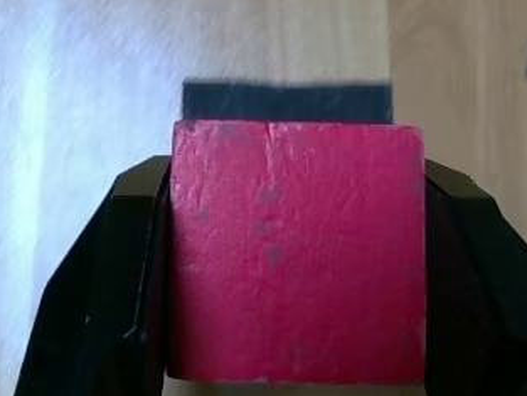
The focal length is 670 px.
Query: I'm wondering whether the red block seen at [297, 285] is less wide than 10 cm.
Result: yep
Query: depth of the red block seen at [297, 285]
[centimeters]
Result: 10.3 cm
